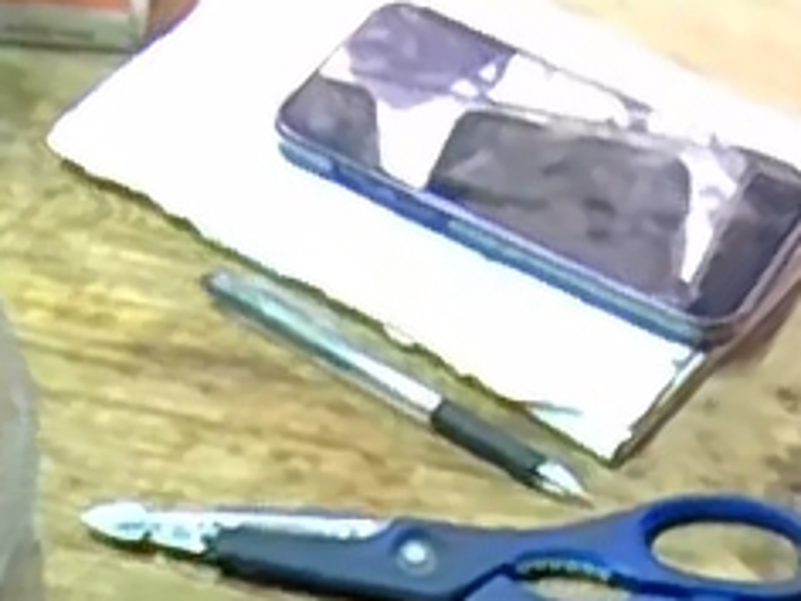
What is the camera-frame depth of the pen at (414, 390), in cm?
56.5
